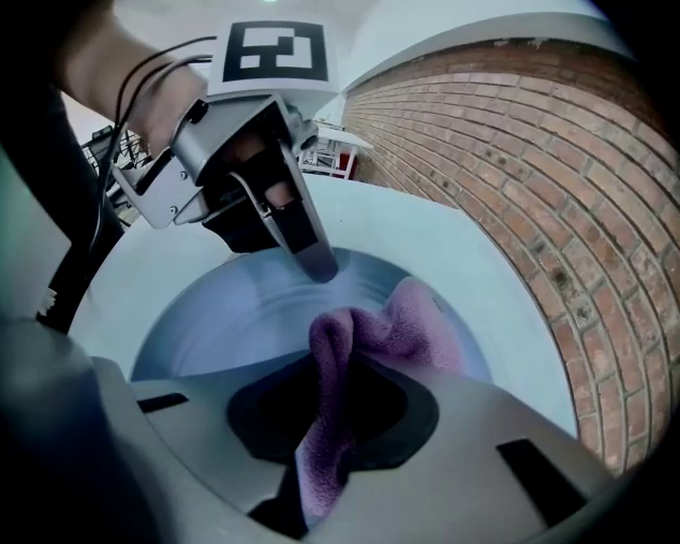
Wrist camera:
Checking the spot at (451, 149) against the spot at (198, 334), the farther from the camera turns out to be the spot at (451, 149).
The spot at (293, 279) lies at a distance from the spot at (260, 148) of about 9.7 centimeters.
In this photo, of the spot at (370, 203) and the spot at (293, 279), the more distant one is the spot at (370, 203).
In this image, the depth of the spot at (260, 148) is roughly 6.7 centimeters.
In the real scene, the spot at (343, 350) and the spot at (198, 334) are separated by 9.9 centimeters, point to point.
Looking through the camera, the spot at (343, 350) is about 9.0 centimeters away.
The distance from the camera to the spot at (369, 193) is 32.2 centimeters.
